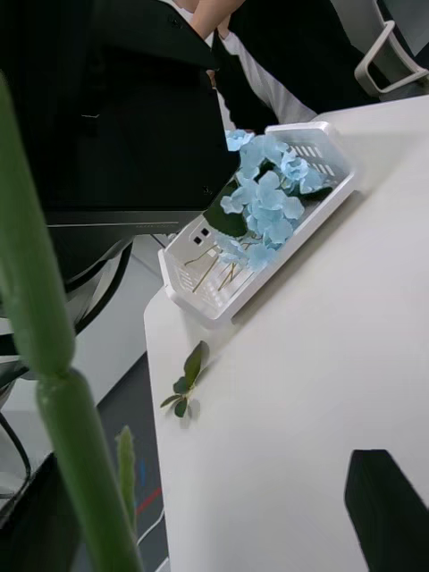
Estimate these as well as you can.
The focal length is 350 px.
**Judge whether the spot at pixel column 358, row 130 lies more than 40 centimeters away from the camera.
A: No
B: Yes**
B

**what depth is the spot at pixel column 333, row 469 at
A: 52.8 centimeters
B: 32.5 centimeters**
B

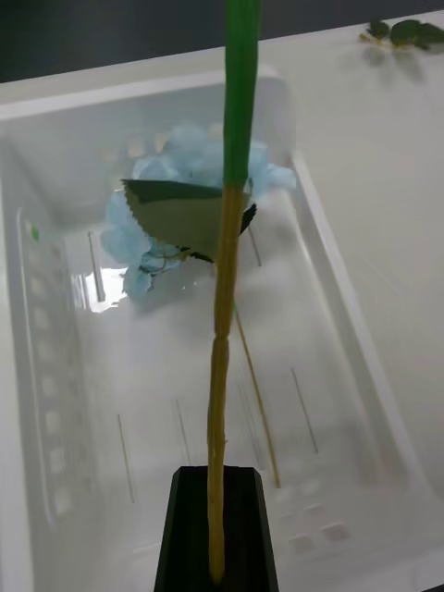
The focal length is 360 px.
**Judge whether the spot at pixel column 143, row 397 lies more than 14 centimeters away from the camera.
A: No
B: Yes**
B

**what depth is the spot at pixel column 342, row 358 at
A: 151.2 centimeters
B: 33.8 centimeters
C: 71.5 centimeters**
B

